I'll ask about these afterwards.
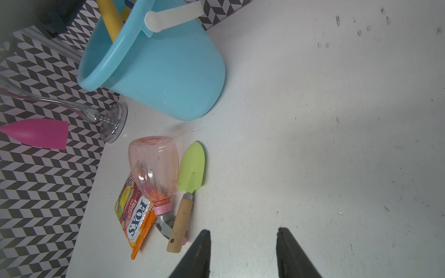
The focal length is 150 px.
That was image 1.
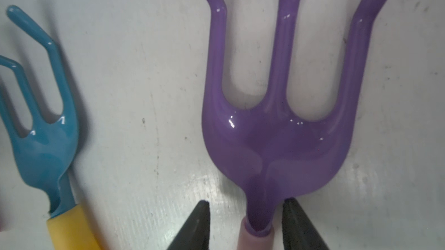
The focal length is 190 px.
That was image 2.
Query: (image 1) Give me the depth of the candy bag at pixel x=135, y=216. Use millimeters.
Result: That's 333 millimetres.
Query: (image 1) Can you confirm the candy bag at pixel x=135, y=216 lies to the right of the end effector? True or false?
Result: false
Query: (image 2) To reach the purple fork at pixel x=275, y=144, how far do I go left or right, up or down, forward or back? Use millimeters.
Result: It's 19 millimetres right, 33 millimetres up and 4 millimetres forward.
